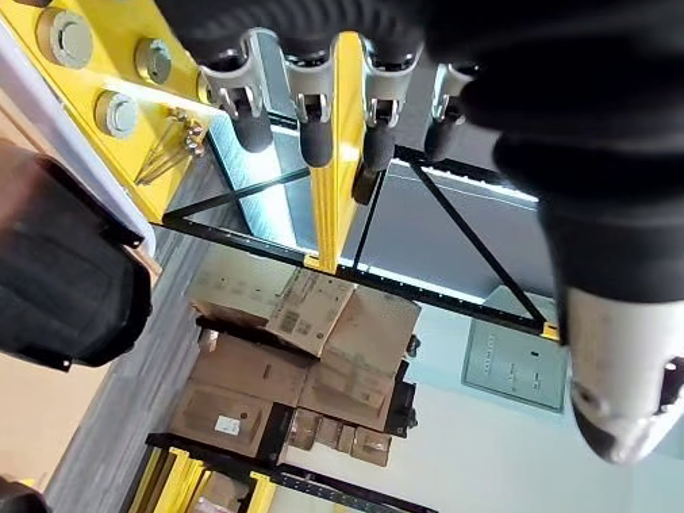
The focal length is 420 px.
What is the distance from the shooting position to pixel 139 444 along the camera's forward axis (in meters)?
1.772

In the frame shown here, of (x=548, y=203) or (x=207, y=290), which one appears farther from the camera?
(x=207, y=290)

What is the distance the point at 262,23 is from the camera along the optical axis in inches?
3.60

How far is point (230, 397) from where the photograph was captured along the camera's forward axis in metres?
2.027

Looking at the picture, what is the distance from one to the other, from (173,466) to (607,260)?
2.125 meters

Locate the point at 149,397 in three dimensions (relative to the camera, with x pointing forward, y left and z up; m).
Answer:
(1.742, 0.807, -0.589)

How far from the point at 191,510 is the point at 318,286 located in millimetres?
1111

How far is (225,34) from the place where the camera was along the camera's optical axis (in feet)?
0.327

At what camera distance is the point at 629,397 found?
82 mm

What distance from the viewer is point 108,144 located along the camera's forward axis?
2.785ft

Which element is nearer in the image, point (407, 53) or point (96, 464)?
point (407, 53)

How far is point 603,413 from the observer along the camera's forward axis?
0.088 metres

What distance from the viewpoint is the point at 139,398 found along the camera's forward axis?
5.489ft

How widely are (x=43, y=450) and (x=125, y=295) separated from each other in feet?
0.618

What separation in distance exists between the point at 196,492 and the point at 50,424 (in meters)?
1.621

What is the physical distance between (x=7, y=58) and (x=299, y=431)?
1.926m

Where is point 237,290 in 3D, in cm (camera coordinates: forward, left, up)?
(183.6, 46.0, -14.8)

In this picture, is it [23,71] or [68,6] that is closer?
[23,71]

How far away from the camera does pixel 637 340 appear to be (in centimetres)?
7.2

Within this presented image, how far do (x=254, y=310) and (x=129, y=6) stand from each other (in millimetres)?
1218

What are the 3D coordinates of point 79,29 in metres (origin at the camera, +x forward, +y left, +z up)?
(0.683, 0.413, 0.356)

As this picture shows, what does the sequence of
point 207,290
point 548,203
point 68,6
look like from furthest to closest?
point 207,290 → point 68,6 → point 548,203

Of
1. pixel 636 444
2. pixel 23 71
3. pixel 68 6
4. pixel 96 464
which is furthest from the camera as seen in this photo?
pixel 96 464
